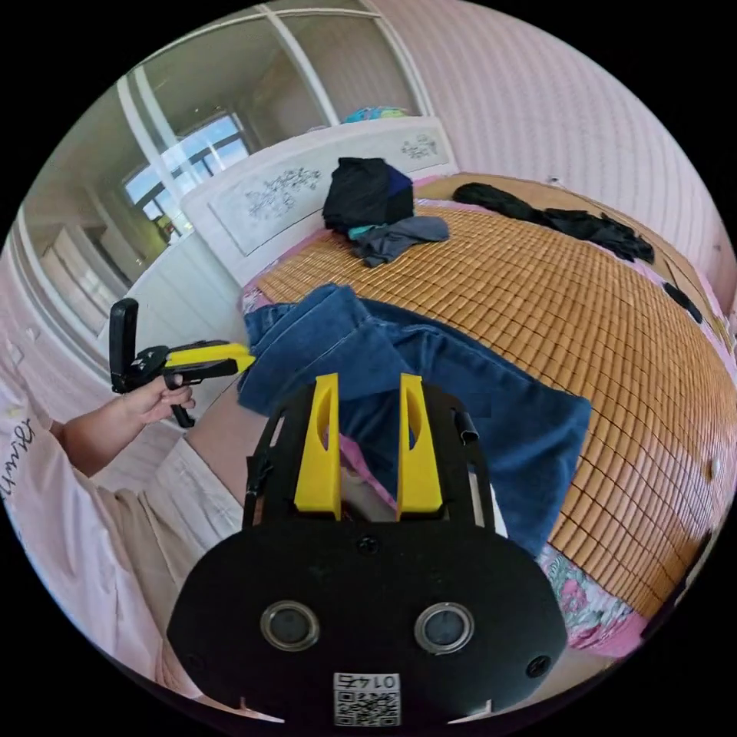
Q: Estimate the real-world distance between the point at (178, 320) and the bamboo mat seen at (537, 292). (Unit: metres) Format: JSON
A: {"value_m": 1.469}
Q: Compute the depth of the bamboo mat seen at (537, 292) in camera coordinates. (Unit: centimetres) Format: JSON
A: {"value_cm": 35.4}
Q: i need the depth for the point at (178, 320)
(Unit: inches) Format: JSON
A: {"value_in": 33.8}
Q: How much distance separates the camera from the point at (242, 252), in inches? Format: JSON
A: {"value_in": 31.3}
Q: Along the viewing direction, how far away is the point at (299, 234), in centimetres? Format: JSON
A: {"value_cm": 89.8}
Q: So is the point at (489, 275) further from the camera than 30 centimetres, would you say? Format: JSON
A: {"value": true}
